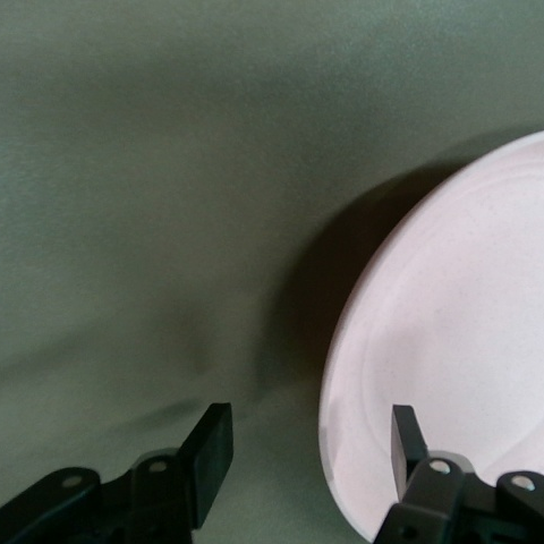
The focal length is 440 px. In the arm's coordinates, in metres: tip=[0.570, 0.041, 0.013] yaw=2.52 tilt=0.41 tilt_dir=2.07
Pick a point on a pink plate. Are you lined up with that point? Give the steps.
Pink plate: at (524, 311)
Spot straight below the gripper: (310, 442)
Gap right in the picture ≈ 0.108 m
Gap up in the picture ≈ 0.033 m
Picture right, in the arm's axes = (cos(yaw), sin(yaw)) = (cos(2.52), sin(2.52)) = (-0.813, 0.582)
Picture up, in the arm's axes = (-sin(yaw), cos(yaw)) = (-0.582, -0.813)
Move = gap right · picture right + gap up · picture up = 0.108 · (-0.813, 0.582) + 0.033 · (-0.582, -0.813) = (-0.107, 0.036) m
Goal = tip + move = (0.570, 0.041) + (-0.107, 0.036) = (0.463, 0.077) m
Distance to move = √((-0.107)² + 0.036²) = 0.113 m
Lined up (within 0.02 m)? 0.113 ≥ 0.02, so no
